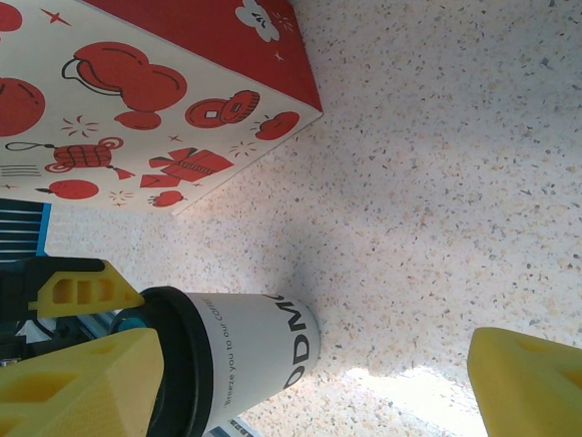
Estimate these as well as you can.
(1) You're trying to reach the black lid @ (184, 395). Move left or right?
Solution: Left
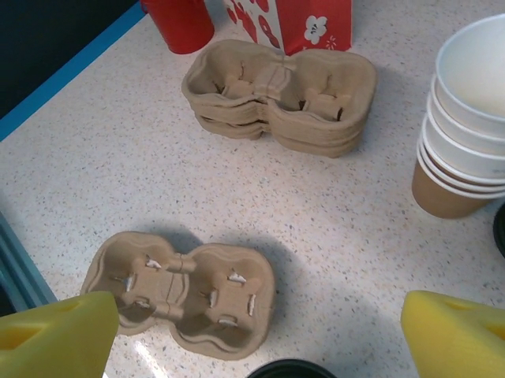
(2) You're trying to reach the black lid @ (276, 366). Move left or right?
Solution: Right
